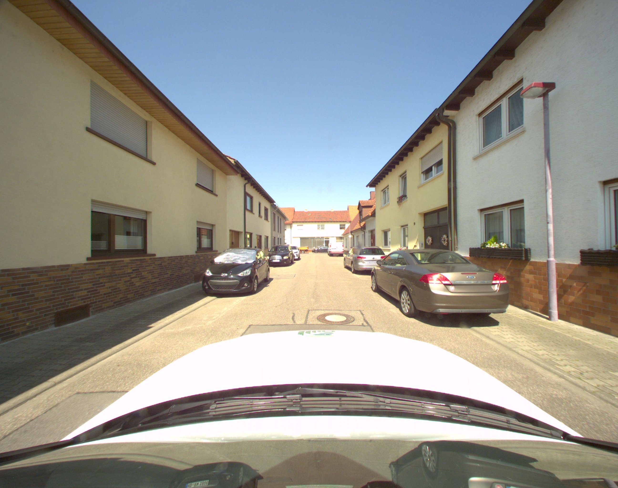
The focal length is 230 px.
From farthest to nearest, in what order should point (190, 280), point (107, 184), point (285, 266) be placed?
1. point (285, 266)
2. point (190, 280)
3. point (107, 184)

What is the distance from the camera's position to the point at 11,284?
3.74m

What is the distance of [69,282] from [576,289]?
9708 millimetres

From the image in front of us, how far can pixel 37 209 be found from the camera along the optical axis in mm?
4123

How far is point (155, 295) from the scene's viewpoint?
708 centimetres

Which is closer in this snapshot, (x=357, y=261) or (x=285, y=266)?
(x=357, y=261)

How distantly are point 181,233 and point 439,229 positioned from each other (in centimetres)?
1007

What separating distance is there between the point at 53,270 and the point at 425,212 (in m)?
12.0

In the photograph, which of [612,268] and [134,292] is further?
[134,292]

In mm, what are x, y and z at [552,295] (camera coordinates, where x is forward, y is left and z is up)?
(4514, -4671, -1015)

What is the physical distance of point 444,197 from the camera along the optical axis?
8557 millimetres

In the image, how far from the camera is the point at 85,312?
4970 millimetres

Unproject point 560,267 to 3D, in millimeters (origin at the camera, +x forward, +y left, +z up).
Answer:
(4525, -4830, -480)

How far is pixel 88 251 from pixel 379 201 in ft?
52.4

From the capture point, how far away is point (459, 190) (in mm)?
7698

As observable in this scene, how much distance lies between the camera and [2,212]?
3649 mm

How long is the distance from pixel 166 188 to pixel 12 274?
4.60 m

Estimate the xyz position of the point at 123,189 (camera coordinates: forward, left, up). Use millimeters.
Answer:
(5971, 4903, 1350)

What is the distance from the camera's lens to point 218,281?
708 cm

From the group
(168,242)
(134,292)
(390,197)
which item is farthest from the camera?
(390,197)

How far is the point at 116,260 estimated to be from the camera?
19.0 feet

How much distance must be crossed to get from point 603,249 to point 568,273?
28.8 inches

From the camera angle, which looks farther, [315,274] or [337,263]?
[337,263]
